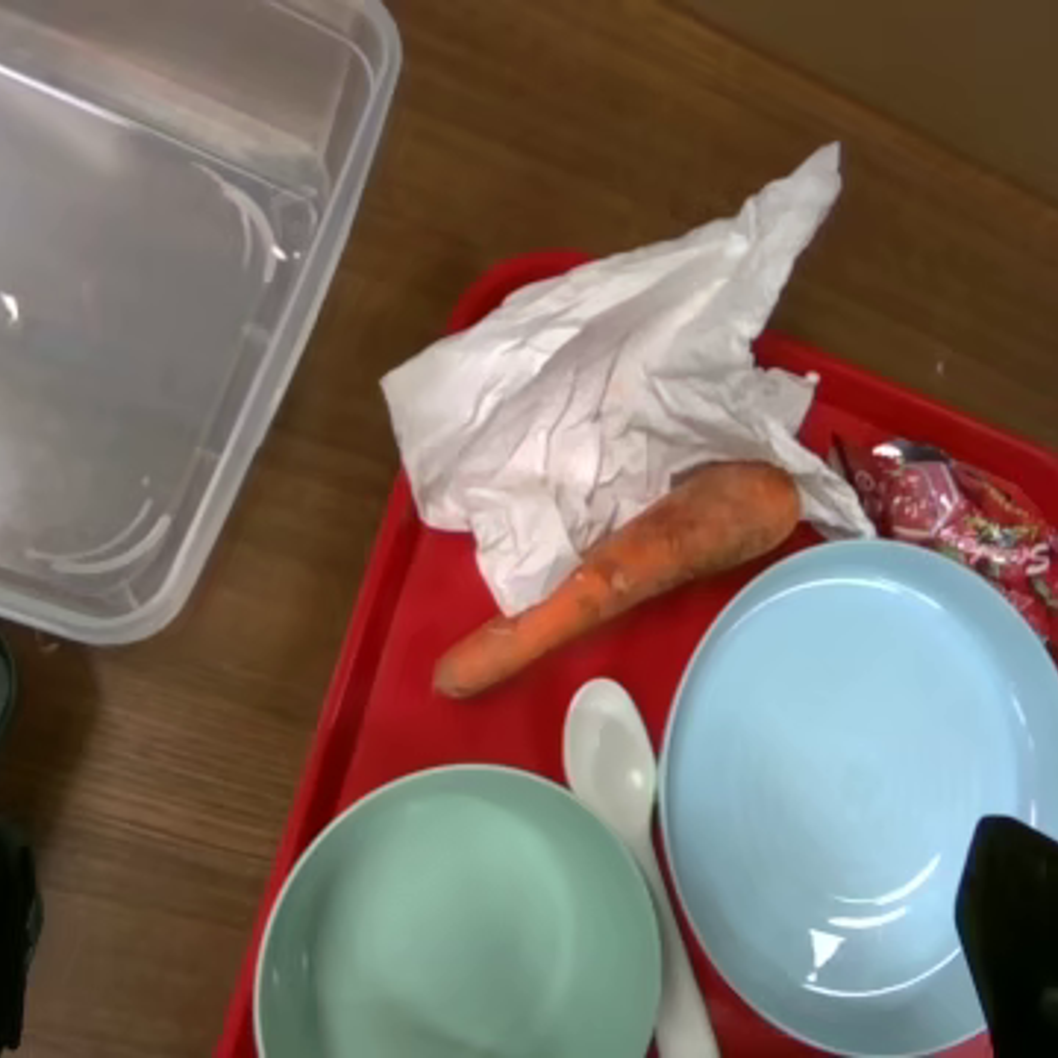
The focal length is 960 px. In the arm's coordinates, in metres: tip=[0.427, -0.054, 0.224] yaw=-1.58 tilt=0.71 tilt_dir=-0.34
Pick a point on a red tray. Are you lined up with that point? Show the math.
Red tray: at (392, 733)
Spot straight below the gripper: (316, 769)
Error right in the picture ≈ 0.026 m
Error up in the picture ≈ 0.012 m
Picture right, in the arm's axes = (cos(yaw), sin(yaw)) = (cos(-1.58), sin(-1.58)) = (-0.009, -1.000)
Picture up, in the arm's axes = (-sin(yaw), cos(yaw)) = (1.000, -0.009)
Move = error right × picture right + error up × picture up = 0.026 × (-0.009, -1.000) + 0.012 × (1.000, -0.009) = (0.012, -0.026) m
Target = tip + move = (0.427, -0.054) + (0.012, -0.026) = (0.439, -0.080) m
Length of the move = √(0.012² + (-0.026)²) = 0.029 m
Lined up (within 0.02 m)? 0.029 ≥ 0.02, so no
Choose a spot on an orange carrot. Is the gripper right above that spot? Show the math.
Orange carrot: at (724, 515)
Spot straight below the gripper: (316, 769)
Error right in the picture ≈ 0.132 m
Error up in the picture ≈ 0.087 m
Picture right, in the arm's axes = (cos(yaw), sin(yaw)) = (cos(-1.58), sin(-1.58)) = (-0.009, -1.000)
Picture up, in the arm's axes = (-sin(yaw), cos(yaw)) = (1.000, -0.009)
Move = error right × picture right + error up × picture up = 0.132 × (-0.009, -1.000) + 0.087 × (1.000, -0.009) = (0.086, -0.133) m
Target = tip + move = (0.427, -0.054) + (0.086, -0.133) = (0.513, -0.187) m
Length of the move = √(0.086² + (-0.133)²) = 0.158 m
Lined up (within 0.02 m)? 0.158 ≥ 0.02, so no
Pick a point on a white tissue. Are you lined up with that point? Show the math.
White tissue: at (595, 392)
Spot straight below the gripper: (316, 769)
Error right in the picture ≈ 0.089 m
Error up in the picture ≈ 0.131 m
Picture right, in the arm's axes = (cos(yaw), sin(yaw)) = (cos(-1.58), sin(-1.58)) = (-0.009, -1.000)
Picture up, in the arm's axes = (-sin(yaw), cos(yaw)) = (1.000, -0.009)
Move = error right × picture right + error up × picture up = 0.089 × (-0.009, -1.000) + 0.131 × (1.000, -0.009) = (0.130, -0.090) m
Target = tip + move = (0.427, -0.054) + (0.130, -0.090) = (0.557, -0.144) m
Length of the move = √(0.130² + (-0.090)²) = 0.158 m
Lined up (within 0.02 m)? 0.158 ≥ 0.02, so no
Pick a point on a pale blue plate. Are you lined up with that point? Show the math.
Pale blue plate: at (874, 724)
Spot straight below the gripper: (316, 769)
Error right in the picture ≈ 0.214 m
Error up in the picture ≈ 0.018 m
Picture right, in the arm's axes = (cos(yaw), sin(yaw)) = (cos(-1.58), sin(-1.58)) = (-0.009, -1.000)
Picture up, in the arm's axes = (-sin(yaw), cos(yaw)) = (1.000, -0.009)
Move = error right × picture right + error up × picture up = 0.214 × (-0.009, -1.000) + 0.018 × (1.000, -0.009) = (0.016, -0.214) m
Target = tip + move = (0.427, -0.054) + (0.016, -0.214) = (0.443, -0.268) m
Length of the move = √(0.016² + (-0.214)²) = 0.215 m
Lined up (within 0.02 m)? 0.215 ≥ 0.02, so no
